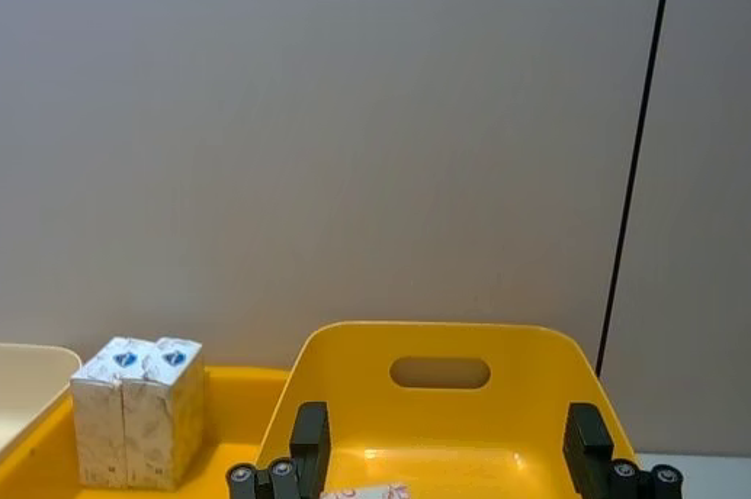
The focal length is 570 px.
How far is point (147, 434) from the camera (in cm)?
40.7
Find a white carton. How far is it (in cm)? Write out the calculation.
Position in the image: (164, 401)
Opposite edges: (163, 338), (163, 488)
Span in the image = 488 - 338 = 150 px
Real span ≈ 11.2 cm
Distance = focal length · real span / span in the image = 570 · 11.2 / 150 = 42.6 cm
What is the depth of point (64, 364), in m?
0.471
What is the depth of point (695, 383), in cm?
46.4
